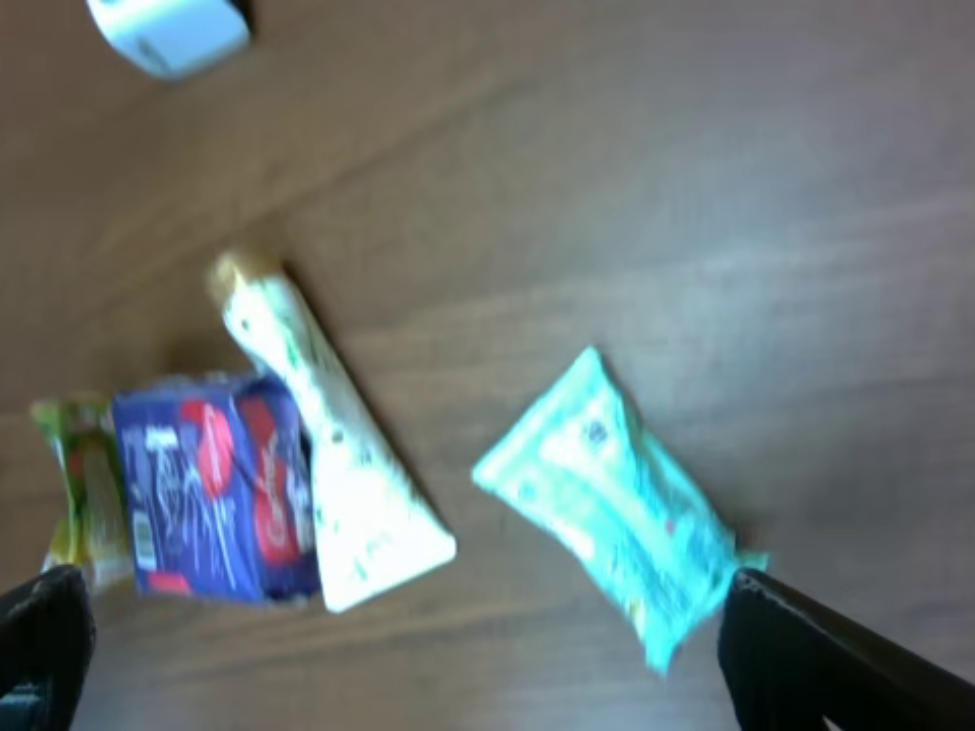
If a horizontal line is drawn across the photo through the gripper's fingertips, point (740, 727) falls below it.
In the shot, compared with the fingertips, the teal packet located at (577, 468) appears higher.
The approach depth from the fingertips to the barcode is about 24.3 cm.
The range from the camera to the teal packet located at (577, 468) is 31.4 cm.
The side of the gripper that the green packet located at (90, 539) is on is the left.
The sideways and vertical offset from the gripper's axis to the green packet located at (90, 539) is 20.9 cm left and 21.6 cm down.
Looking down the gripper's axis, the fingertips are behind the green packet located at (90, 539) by 27.3 cm.
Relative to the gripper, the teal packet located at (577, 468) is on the right.
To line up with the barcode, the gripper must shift left.
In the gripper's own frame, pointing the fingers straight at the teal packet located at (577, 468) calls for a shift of 8.2 cm right and 10.5 cm down.
